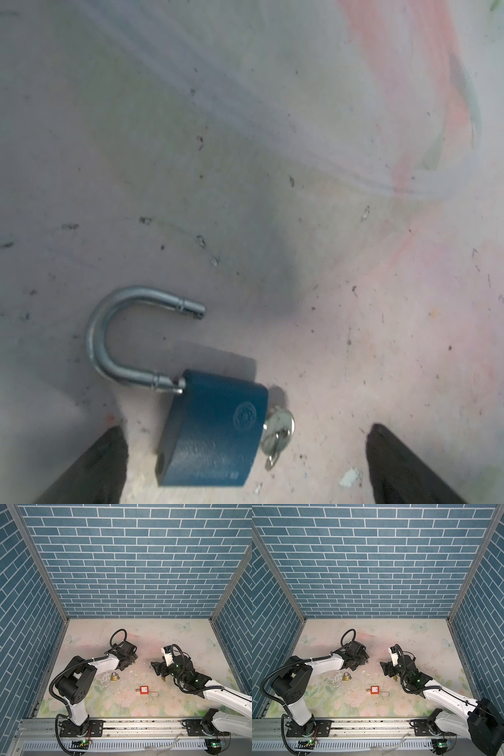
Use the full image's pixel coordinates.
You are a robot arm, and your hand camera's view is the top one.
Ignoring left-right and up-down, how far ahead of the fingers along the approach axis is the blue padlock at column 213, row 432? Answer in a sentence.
I'd say 0.3 inches.
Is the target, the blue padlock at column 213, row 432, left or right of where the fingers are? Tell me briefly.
My answer: left.
